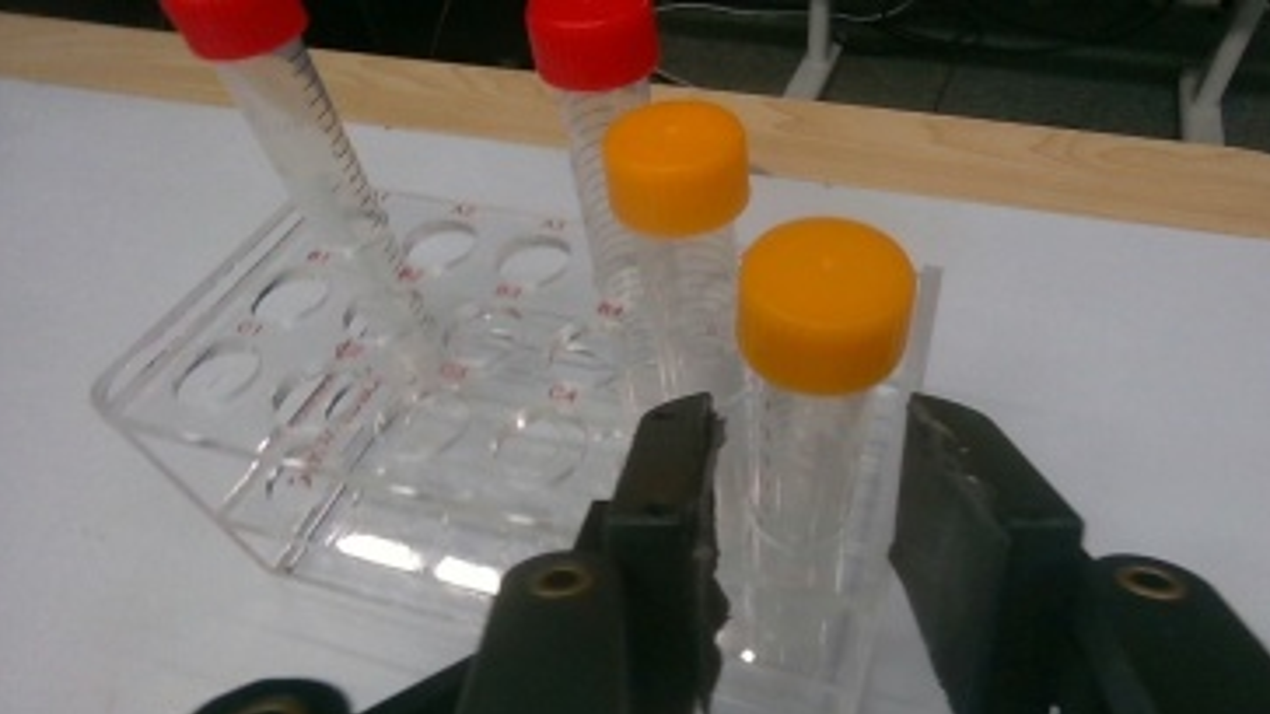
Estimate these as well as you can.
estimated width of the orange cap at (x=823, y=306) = 19 millimeters
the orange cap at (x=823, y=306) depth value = 86 millimeters
